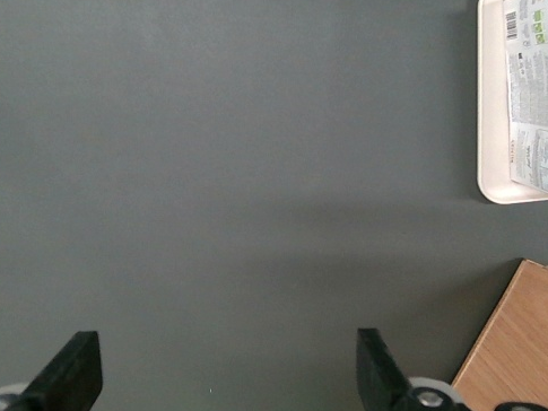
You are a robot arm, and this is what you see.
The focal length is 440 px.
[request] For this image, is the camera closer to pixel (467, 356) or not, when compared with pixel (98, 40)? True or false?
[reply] false
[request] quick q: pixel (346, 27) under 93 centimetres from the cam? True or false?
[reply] true
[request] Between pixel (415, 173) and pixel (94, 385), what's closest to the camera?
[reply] pixel (94, 385)
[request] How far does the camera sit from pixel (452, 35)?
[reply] roughly 50.5 centimetres
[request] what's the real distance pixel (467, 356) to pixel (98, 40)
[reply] roughly 62.1 centimetres
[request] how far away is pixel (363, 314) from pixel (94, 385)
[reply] roughly 48.6 centimetres
